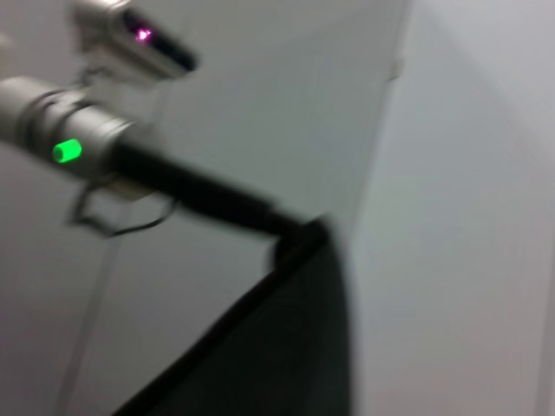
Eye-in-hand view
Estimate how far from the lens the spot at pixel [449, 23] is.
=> Roughly 92.3 cm from the viewpoint.
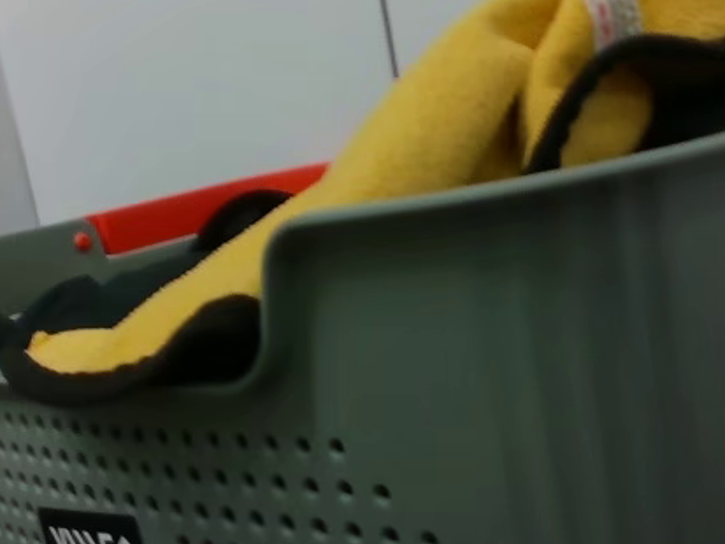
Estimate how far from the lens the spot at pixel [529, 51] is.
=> Roughly 31.9 cm from the viewpoint.
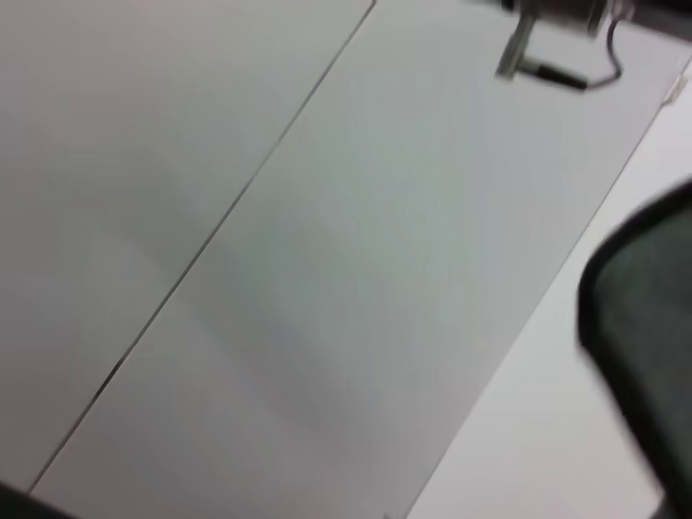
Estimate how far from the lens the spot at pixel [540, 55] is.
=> Roughly 78.4 cm from the viewpoint.
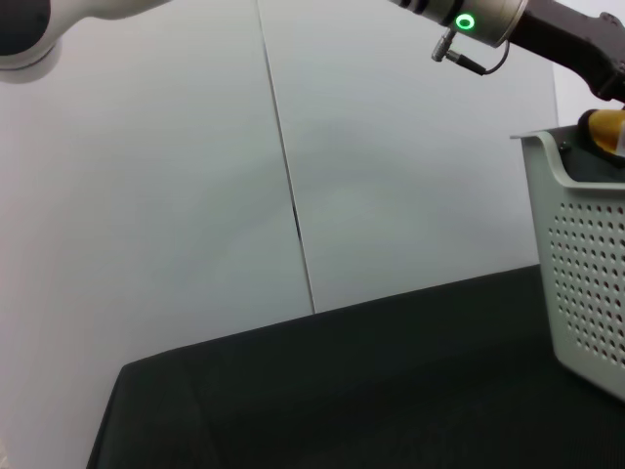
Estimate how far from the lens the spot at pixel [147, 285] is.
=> Roughly 74.8 cm from the viewpoint.
